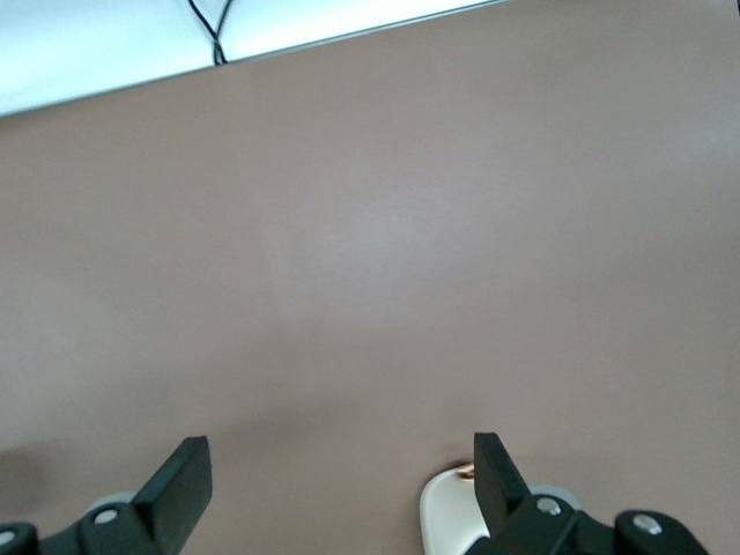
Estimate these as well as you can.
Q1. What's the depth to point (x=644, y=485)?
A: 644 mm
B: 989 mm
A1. A

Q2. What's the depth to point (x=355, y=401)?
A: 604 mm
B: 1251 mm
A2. A

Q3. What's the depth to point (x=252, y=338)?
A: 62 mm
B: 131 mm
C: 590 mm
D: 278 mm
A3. C

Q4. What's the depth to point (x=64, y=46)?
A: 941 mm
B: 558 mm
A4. B

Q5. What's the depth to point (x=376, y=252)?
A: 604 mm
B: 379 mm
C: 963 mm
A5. A

